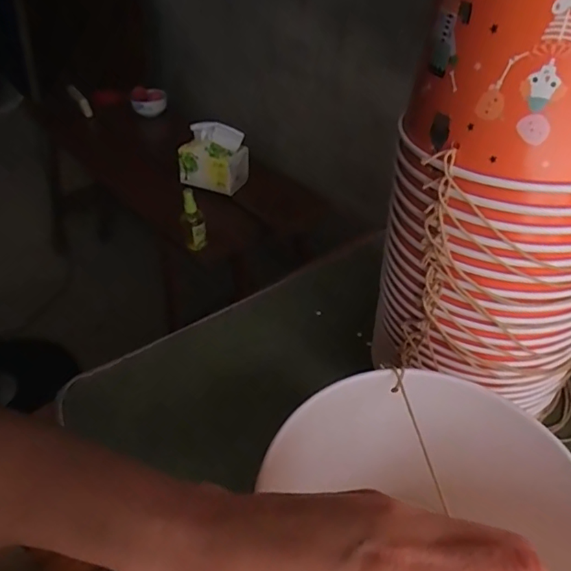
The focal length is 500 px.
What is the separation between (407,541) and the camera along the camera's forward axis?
0.545 feet

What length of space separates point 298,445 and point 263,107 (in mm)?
1364

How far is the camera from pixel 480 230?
0.297 m

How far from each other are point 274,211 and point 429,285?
80.7 centimetres

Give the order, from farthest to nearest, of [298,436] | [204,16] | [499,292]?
[204,16] → [499,292] → [298,436]

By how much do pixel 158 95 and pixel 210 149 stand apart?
18.48 inches

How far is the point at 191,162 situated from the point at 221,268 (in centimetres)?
25.0

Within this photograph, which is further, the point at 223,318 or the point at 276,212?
the point at 276,212

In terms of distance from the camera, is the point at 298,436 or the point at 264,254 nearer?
the point at 298,436

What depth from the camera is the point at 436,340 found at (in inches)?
14.25

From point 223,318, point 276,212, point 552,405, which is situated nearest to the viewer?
point 552,405

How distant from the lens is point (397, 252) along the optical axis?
37.2cm

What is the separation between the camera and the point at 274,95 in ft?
4.854

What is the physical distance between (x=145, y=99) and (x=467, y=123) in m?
1.280

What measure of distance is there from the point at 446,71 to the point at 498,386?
0.228 meters

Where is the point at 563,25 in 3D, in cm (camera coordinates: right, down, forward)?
(13.0, -12.1, 23.2)

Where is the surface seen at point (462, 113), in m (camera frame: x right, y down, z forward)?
(0.098, -0.095, 0.275)

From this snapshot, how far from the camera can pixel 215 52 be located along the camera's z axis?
143.0 cm

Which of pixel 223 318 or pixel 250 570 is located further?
pixel 223 318

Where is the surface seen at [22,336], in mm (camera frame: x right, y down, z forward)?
(-742, 144, 1399)

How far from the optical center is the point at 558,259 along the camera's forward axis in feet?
0.986

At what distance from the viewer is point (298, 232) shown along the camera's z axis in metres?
1.134

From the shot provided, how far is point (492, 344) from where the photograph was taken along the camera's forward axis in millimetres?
347
